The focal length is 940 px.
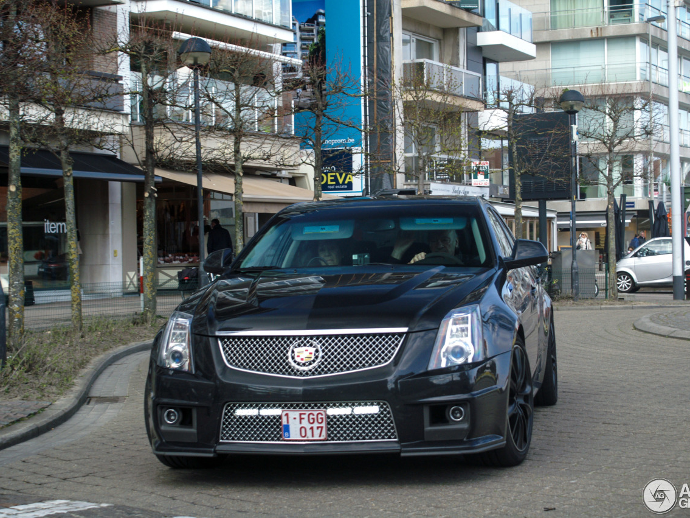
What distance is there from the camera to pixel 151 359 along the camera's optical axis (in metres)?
5.33

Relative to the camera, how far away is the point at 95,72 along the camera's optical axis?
19.6 m

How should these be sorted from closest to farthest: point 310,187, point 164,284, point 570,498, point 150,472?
point 570,498 → point 150,472 → point 164,284 → point 310,187

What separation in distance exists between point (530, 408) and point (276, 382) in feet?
5.69

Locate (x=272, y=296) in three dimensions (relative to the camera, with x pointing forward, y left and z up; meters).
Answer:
(5.24, 0.41, -0.21)

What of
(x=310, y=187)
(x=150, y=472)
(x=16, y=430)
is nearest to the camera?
(x=150, y=472)

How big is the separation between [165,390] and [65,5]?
1537cm

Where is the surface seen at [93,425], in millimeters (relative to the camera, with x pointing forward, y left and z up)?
(7710, 2071, -1374)

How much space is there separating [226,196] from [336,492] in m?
25.4

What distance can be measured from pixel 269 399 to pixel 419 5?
3484 cm

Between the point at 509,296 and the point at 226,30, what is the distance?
24.5 meters

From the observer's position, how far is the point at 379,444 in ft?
15.7

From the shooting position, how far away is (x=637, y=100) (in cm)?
5326

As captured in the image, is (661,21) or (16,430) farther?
(661,21)

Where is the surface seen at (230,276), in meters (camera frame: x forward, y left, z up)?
(6.14, 0.75, -0.11)

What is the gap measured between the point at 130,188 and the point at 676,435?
72.3ft

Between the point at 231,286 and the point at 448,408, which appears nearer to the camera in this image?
the point at 448,408

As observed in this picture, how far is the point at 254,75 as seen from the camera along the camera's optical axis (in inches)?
979

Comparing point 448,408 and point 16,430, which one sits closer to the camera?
point 448,408

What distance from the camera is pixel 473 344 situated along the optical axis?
4880 millimetres

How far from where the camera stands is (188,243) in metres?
28.5

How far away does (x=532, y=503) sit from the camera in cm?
458

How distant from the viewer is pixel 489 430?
4.91 metres
